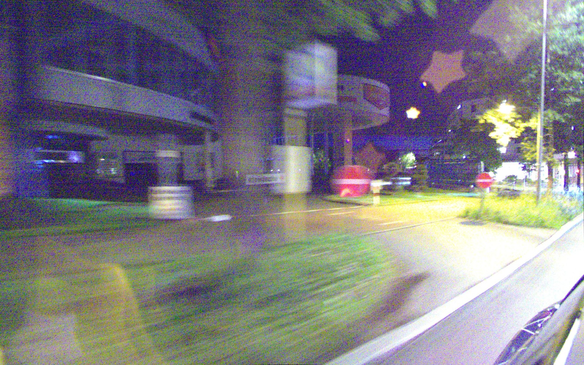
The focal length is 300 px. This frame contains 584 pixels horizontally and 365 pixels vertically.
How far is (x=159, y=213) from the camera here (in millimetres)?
8146

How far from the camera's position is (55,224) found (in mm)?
6853

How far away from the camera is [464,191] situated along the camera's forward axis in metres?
25.8

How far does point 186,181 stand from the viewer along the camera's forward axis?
4019cm

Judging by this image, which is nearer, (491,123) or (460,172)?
(491,123)

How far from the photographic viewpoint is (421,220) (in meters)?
9.65

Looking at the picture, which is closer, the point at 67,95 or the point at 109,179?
the point at 67,95

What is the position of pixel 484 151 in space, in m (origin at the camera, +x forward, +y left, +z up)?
(69.56, -45.13, 6.15)

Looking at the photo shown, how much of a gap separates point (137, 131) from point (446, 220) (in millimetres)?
30109

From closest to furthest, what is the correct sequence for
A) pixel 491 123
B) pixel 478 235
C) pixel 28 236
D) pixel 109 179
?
1. pixel 28 236
2. pixel 478 235
3. pixel 491 123
4. pixel 109 179

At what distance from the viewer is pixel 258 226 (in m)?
7.71

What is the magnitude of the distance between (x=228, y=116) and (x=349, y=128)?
1236 inches

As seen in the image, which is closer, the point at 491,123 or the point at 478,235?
the point at 478,235

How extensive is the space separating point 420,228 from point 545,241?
2807 mm

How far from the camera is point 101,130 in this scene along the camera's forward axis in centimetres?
2815

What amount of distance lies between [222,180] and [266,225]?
34724 millimetres

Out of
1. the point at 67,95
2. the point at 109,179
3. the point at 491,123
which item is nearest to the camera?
the point at 67,95

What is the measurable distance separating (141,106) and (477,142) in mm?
69481

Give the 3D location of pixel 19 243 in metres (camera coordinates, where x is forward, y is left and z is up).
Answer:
(5.31, 4.73, -1.09)

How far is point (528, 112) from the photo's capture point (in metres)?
16.0

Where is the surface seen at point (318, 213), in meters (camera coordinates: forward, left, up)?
(10.44, -1.06, -1.16)

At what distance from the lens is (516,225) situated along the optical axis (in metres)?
9.45

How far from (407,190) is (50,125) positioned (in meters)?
28.3
